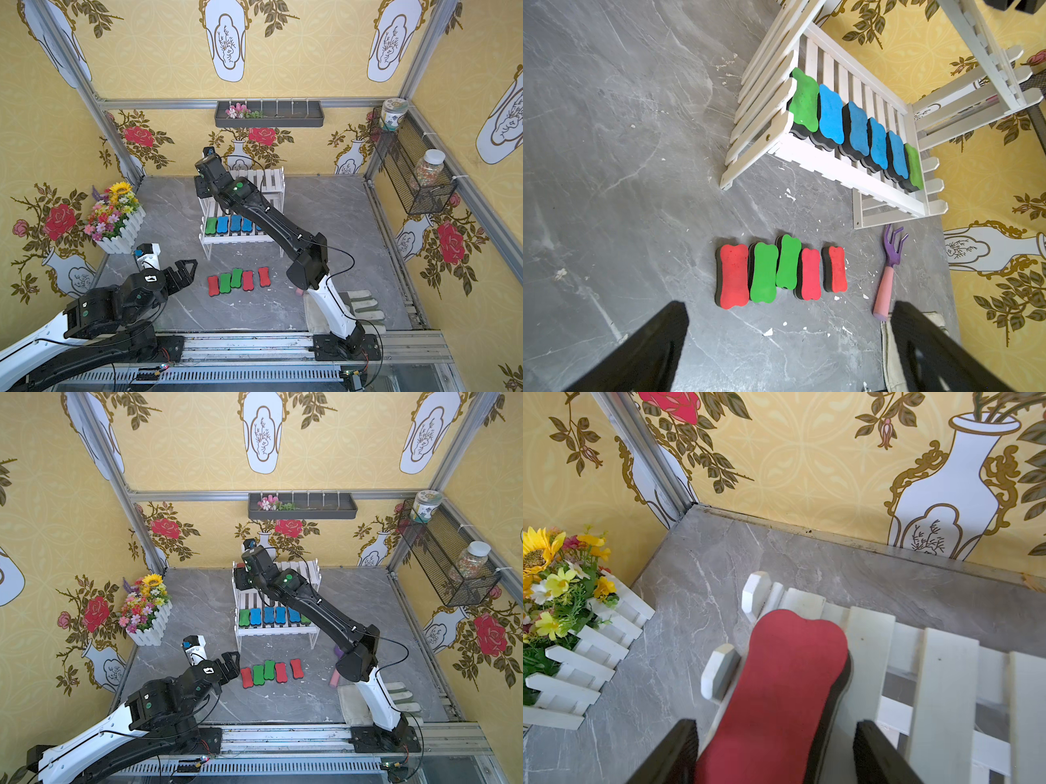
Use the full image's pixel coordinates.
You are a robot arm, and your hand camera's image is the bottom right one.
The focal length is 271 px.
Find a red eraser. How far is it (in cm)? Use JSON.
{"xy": [785, 670], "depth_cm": 9.8}
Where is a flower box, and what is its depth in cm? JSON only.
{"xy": [544, 629], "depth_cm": 31.9}
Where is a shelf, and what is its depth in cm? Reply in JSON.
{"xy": [950, 670], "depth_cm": 10.4}
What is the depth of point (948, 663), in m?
0.11
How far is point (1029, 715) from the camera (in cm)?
9.1
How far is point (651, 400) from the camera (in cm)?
45.2
